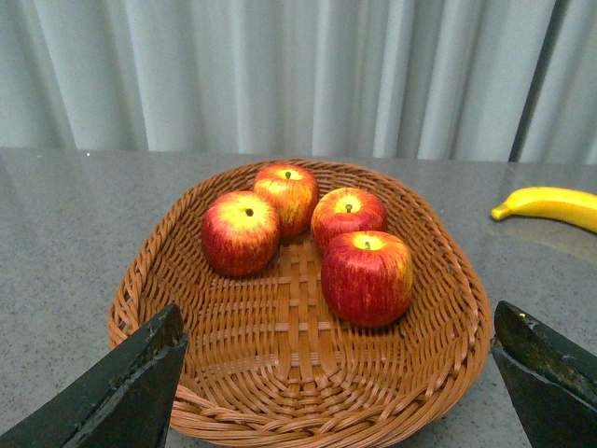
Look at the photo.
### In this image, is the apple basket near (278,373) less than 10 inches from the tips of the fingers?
Yes.

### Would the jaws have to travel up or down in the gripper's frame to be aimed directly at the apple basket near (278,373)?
Down.

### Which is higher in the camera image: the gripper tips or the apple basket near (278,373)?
The gripper tips.

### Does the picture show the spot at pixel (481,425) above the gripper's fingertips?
No.

